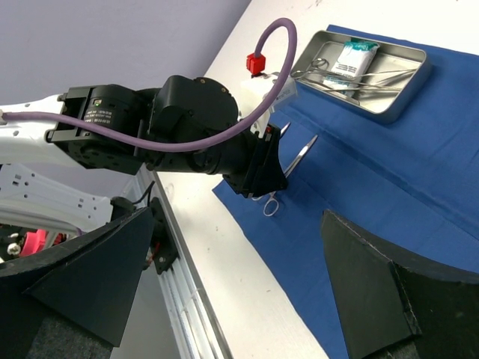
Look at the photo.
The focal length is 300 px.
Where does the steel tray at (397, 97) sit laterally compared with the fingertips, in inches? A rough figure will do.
right: 7
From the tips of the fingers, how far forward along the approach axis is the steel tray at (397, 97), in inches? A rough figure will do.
8
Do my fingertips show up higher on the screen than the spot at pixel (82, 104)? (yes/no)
No
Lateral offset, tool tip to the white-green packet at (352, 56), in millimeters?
right: 153
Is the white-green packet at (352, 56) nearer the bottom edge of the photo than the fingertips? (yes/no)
No
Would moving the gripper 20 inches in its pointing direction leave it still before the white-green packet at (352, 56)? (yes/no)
No
